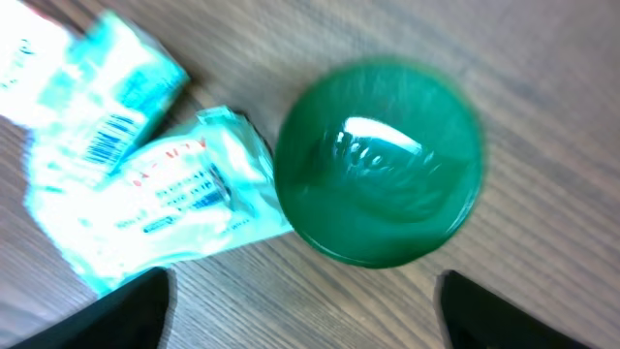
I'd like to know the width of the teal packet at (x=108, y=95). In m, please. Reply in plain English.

About 0.052 m across.

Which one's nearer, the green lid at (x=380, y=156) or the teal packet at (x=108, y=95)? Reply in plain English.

That would be the green lid.

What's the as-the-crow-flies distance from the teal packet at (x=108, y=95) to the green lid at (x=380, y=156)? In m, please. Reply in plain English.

Close to 0.118 m.

